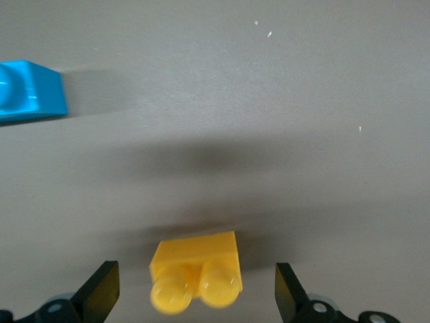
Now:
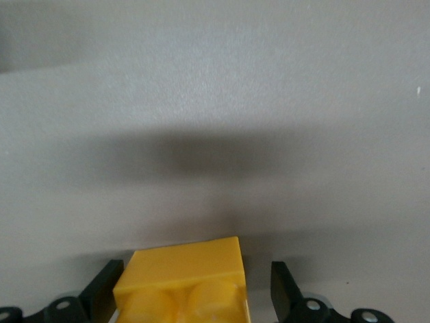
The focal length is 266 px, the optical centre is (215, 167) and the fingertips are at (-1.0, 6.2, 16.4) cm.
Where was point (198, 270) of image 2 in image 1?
[206, 252]
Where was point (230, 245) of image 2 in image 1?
[228, 236]
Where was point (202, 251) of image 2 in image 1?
[209, 240]
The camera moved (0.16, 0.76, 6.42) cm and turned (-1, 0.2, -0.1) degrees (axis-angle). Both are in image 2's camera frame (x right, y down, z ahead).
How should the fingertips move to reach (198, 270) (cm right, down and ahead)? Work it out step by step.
Match in image 1: (206, 252)
Lens distortion: small
With the camera's turn undone = (206, 252) rotated by (1, -0.2, 0.1) degrees = (205, 247)
Disparity in y = 247 - 270 = -23 px
Pixels from centre = 247 - 167 = 80 px
Depth = (focal length · move down - pixels from centre · move ahead) / disparity = (266 · 0.76 - 80 · 6.42) / (-23) = (202.16 - 513.6) / (-23) = -311.44 / (-23) = 13.5 cm
Right of the camera = (x - centre x) · depth / focal length = (198 - 215) · 13.5 / 266 = -0.9 cm
Down from the camera = (y - centre y) · depth / focal length = (270 - 167) · 13.5 / 266 = 5.2 cm
From the fingertips = (right, down, depth) - fingertips = (-0.9, 5.2, 13.5) - (-1.0, 6.2, 16.4) = (0.1, -1.0, -2.9) cm
Between the fingers? maybe
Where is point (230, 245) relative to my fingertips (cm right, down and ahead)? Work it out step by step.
Match in image 1: (228, 236)
Lens distortion: small
With the camera's turn undone = (228, 236) rotated by (1, -0.2, 0.1) degrees = (227, 231)
Disparity in y = 231 - 245 = -14 px
Pixels from centre = 231 - 167 = 64 px
Depth = (focal length · move down - pixels from centre · move ahead) / disparity = (266 · 0.76 - 64 · 6.42) / (-14) = (202.16 - 410.88) / (-14) = -208.72 / (-14) = 14.9 cm
Right of the camera = (x - centre x) · depth / focal length = (230 - 215) · 14.9 / 266 = 0.8 cm
Down from the camera = (y - centre y) · depth / focal length = (245 - 167) · 14.9 / 266 = 4.4 cm
From the fingertips = (right, down, depth) - fingertips = (0.8, 4.4, 14.9) - (-1.0, 6.2, 16.4) = (1.8, -1.8, -1.5) cm
Between the fingers? no
